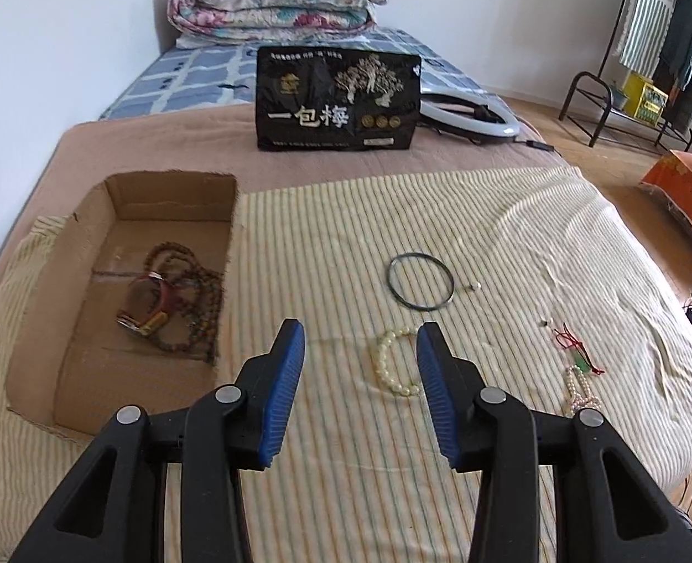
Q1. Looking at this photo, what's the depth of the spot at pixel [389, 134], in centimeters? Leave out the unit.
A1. 46.8

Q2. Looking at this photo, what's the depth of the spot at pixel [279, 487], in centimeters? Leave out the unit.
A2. 20.8

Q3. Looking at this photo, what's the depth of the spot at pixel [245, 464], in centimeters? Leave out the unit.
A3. 7.2

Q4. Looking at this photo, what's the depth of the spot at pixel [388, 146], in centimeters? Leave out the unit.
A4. 48.6

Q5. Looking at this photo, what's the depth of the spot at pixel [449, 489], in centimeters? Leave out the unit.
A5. 21.4

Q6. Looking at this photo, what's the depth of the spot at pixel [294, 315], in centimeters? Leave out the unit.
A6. 29.6

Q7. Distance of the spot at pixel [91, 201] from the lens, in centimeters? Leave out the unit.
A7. 27.6

